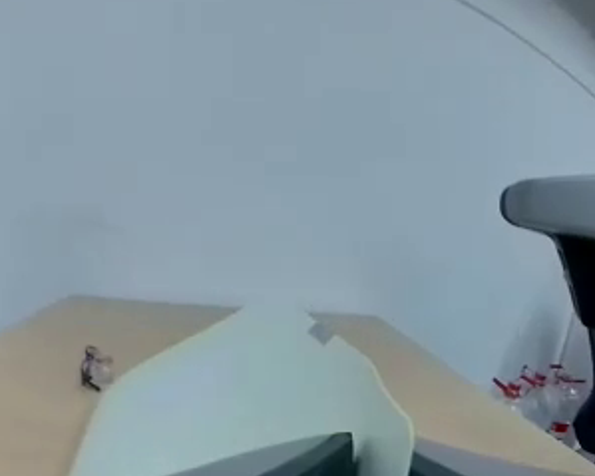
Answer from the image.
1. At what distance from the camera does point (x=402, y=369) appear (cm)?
About 60.2 centimeters from the camera.
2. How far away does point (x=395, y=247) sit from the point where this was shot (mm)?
The depth is 1082 millimeters.
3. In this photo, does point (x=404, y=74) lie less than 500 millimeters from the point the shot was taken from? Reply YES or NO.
NO
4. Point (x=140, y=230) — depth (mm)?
About 938 millimeters from the camera.
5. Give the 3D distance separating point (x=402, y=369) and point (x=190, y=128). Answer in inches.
Straight line: 36.6 inches.
